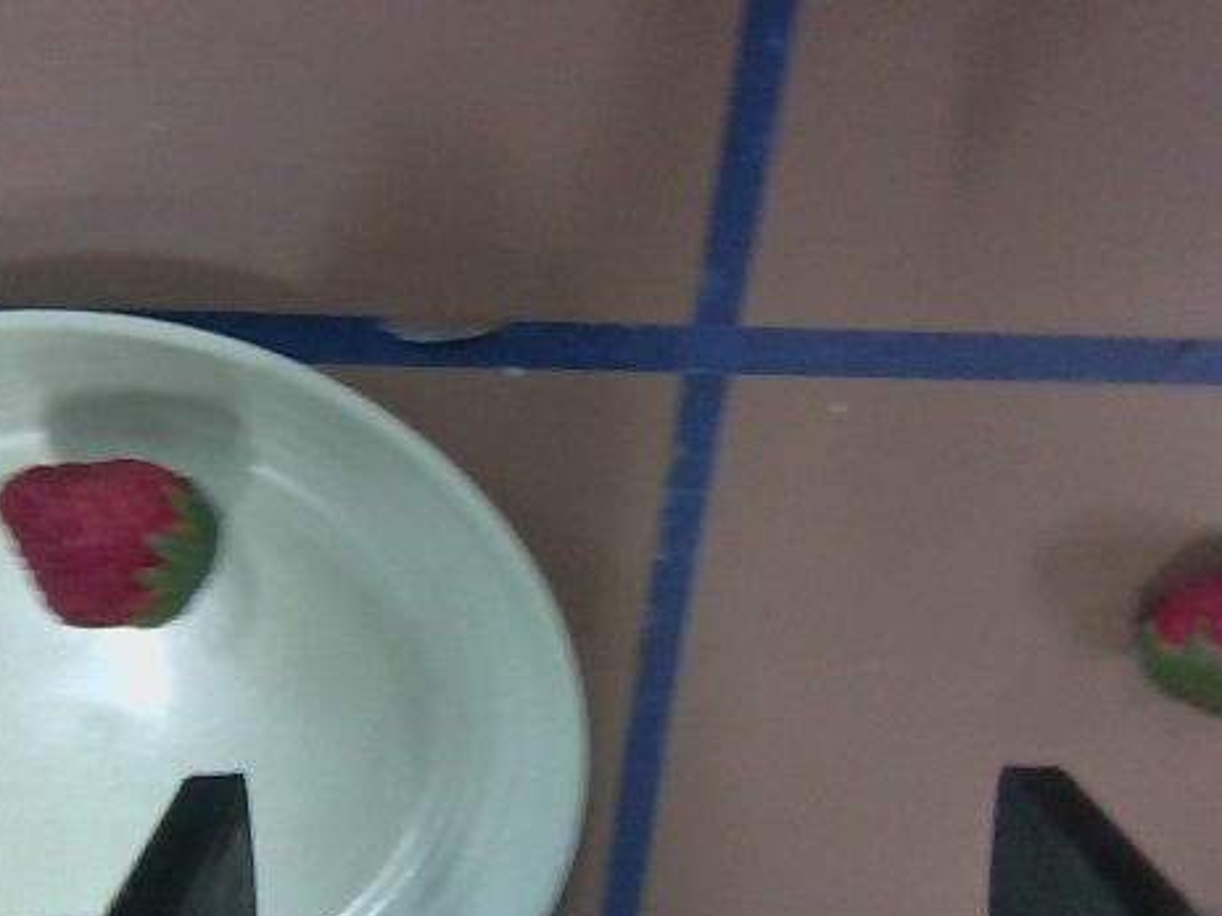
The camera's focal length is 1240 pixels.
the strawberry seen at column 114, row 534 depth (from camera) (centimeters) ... 21.3
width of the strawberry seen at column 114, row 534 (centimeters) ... 3.5
